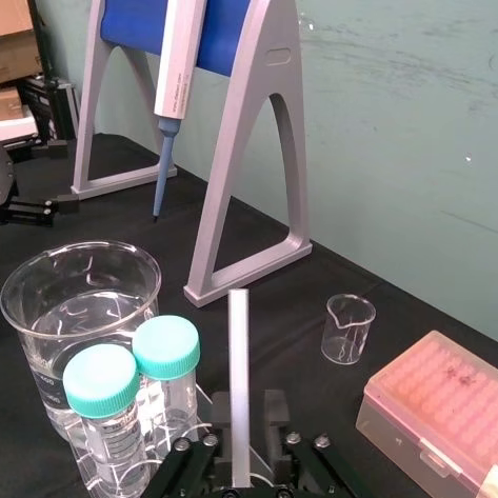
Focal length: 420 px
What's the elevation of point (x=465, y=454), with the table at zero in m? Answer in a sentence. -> It's 0.055 metres up.
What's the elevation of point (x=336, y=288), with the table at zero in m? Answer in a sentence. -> Its height is 0.000 metres.
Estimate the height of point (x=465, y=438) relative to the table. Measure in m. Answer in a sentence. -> Its height is 0.051 metres.
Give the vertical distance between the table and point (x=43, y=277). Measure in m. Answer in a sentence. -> It's 0.105 metres up.
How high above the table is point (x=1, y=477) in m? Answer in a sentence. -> It's 0.000 metres up.
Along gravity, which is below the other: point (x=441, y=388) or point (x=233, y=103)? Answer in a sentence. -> It's point (x=441, y=388).
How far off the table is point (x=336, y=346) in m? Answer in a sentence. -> It's 0.019 metres up.
